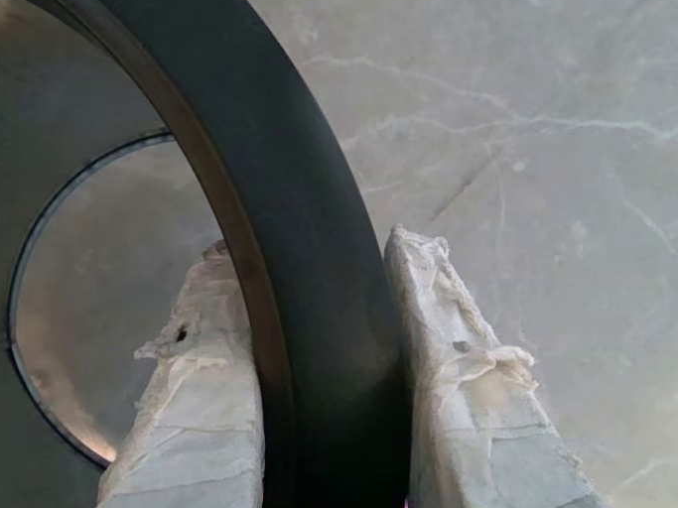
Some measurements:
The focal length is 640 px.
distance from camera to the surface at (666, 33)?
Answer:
0.595 m
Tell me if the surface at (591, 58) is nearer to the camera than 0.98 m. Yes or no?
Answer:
Yes
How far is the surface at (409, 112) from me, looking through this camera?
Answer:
0.540 m
